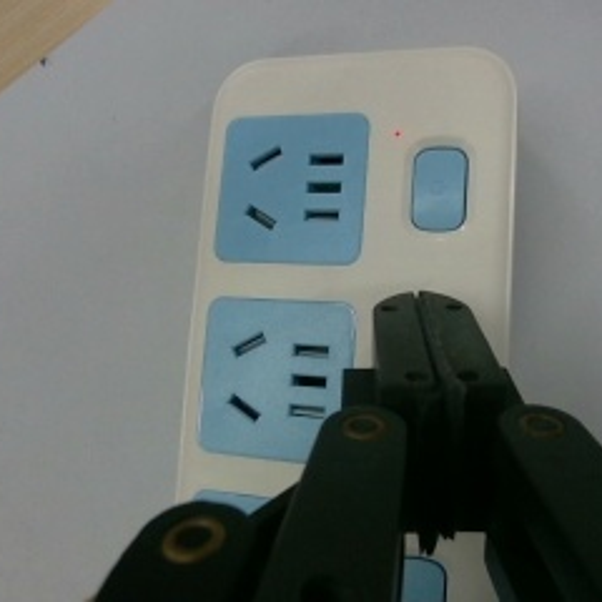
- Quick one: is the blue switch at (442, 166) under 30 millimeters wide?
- yes
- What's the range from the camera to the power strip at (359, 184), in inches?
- 4.7 inches
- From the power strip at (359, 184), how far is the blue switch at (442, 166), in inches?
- 0.7 inches
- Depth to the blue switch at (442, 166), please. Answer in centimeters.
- 11.6 centimeters
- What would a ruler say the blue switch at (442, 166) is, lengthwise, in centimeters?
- 1.8 centimeters
